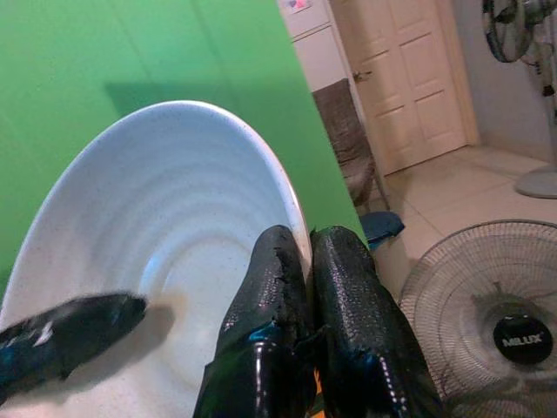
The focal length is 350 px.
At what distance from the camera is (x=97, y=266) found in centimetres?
17.6

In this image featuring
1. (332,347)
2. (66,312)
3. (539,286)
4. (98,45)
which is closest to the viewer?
(332,347)

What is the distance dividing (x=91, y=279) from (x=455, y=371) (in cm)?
79.3

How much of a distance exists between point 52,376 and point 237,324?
0.129m

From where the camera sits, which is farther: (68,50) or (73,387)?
(68,50)

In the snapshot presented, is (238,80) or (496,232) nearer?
(238,80)

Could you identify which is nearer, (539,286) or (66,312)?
(66,312)

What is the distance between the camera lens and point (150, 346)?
0.160 metres

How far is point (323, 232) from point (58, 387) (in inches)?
5.62

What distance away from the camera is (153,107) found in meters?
0.138

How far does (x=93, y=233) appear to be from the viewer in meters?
0.175

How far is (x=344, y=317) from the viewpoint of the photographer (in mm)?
64

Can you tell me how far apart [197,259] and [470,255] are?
74.6 centimetres

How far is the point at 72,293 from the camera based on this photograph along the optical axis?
6.81 inches

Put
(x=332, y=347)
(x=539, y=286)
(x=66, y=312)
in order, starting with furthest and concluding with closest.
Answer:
1. (x=539, y=286)
2. (x=66, y=312)
3. (x=332, y=347)

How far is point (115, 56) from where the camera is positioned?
424mm

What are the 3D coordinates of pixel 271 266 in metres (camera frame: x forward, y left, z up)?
(0.072, 0.002, -0.013)

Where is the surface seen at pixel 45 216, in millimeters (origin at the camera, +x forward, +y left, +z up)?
(169, 112, -6)

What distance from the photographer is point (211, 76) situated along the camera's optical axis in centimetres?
42.7

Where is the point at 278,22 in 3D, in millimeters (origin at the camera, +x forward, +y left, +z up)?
(399, 1, 207)

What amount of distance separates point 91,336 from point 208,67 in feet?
1.162

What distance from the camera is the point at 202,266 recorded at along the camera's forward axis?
0.159 m

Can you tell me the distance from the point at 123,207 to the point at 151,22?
1.066 ft
